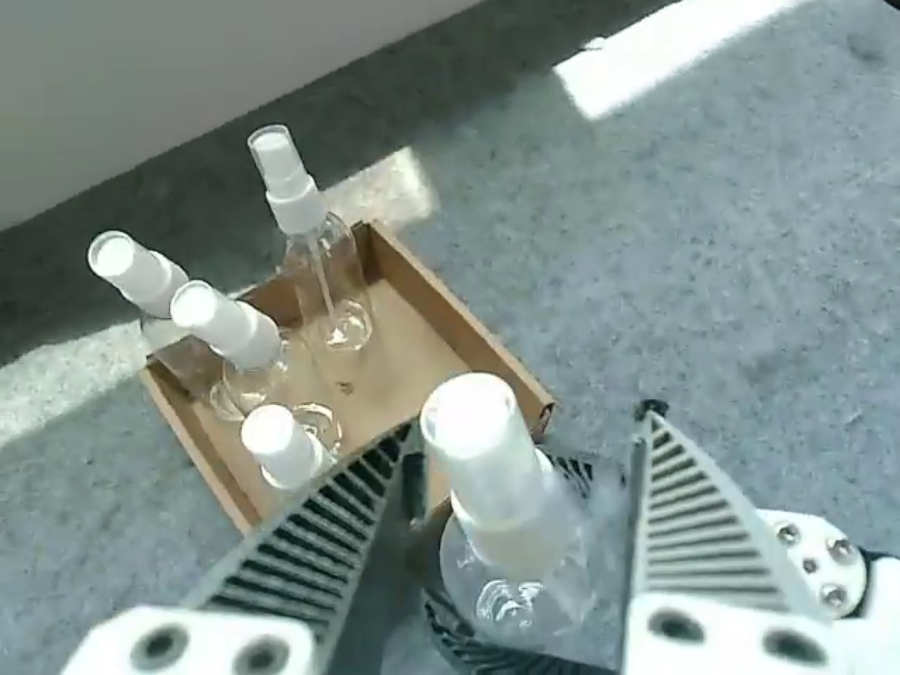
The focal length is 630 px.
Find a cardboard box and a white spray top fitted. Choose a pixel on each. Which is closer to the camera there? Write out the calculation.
Cardboard box: pixel (432, 341), depth ≈ 37.5 cm
White spray top fitted: pixel (145, 274), depth ≈ 24.4 cm
Depths: 24.4 < 37.5
Answer: white spray top fitted
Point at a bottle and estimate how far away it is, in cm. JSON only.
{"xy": [267, 369], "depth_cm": 26.3}
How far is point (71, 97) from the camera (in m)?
0.389
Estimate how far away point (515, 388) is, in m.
0.327
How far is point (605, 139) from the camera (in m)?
0.452
